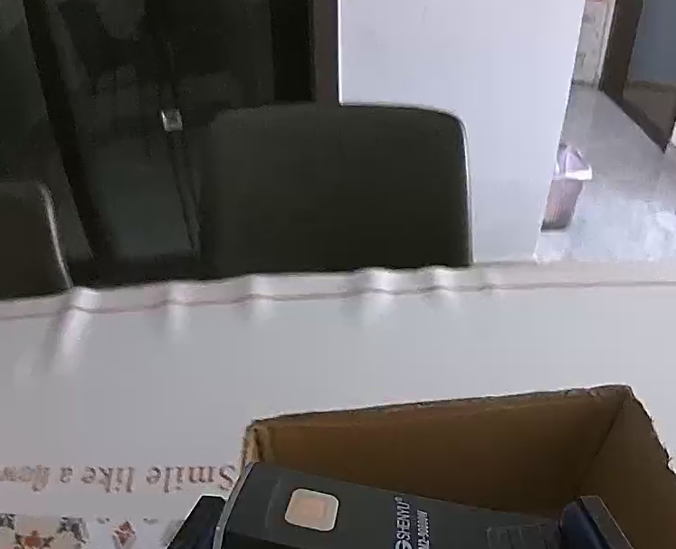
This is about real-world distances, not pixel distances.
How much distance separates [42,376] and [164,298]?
166mm

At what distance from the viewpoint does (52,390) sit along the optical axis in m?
0.523

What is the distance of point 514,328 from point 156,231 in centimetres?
140.4

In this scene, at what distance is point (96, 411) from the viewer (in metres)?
0.501

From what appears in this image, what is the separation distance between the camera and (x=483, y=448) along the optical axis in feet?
1.044

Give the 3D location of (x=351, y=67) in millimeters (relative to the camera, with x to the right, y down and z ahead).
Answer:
(24, -512, 1307)

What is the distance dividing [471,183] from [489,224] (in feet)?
0.521

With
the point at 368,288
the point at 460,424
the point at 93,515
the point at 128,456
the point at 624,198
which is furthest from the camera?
the point at 624,198

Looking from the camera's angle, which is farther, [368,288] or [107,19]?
[107,19]

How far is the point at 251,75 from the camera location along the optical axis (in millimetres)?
1409

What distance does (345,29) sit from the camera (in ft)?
4.083

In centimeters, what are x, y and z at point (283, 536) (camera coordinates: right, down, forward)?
(-1.0, 4.6, 9.0)

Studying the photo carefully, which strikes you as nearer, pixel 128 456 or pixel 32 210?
pixel 128 456

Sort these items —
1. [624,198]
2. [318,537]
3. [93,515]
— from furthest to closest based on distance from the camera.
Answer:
[624,198] → [93,515] → [318,537]

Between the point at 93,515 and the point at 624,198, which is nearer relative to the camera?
the point at 93,515

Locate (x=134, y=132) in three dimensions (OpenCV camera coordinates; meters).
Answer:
(-0.586, -0.420, 1.496)

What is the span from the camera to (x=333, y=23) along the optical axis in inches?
48.35

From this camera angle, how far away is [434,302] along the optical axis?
595mm

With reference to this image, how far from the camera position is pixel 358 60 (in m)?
1.296

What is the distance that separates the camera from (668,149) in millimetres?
2516

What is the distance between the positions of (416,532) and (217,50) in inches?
57.48

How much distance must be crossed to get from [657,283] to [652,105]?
296.1cm

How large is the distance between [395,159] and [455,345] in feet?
1.026
